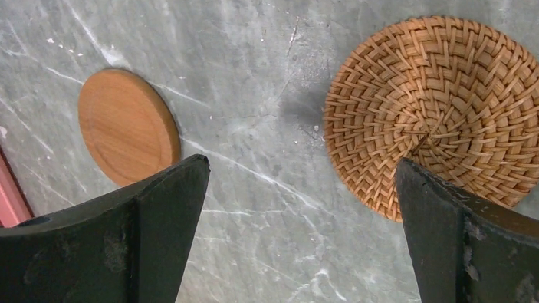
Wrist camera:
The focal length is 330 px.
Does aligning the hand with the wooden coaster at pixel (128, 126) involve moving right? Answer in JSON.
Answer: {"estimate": false}
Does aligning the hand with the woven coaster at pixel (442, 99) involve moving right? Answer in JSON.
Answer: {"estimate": true}
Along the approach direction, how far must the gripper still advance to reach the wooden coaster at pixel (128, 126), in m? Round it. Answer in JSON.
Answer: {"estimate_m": 0.05}
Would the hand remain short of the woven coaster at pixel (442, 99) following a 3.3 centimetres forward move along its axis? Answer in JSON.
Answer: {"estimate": false}
